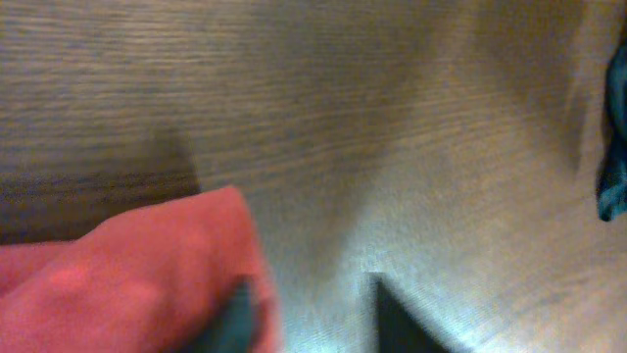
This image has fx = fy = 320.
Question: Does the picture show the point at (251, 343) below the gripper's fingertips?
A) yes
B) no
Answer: A

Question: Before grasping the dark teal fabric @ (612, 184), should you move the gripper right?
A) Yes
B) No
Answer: A

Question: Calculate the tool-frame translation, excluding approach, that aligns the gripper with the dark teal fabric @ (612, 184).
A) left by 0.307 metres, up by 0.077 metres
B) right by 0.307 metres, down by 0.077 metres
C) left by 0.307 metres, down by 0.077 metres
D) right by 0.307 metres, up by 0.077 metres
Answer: B

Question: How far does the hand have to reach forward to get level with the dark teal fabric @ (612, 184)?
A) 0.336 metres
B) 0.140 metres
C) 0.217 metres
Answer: C

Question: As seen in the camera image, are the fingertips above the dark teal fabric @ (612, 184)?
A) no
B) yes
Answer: A

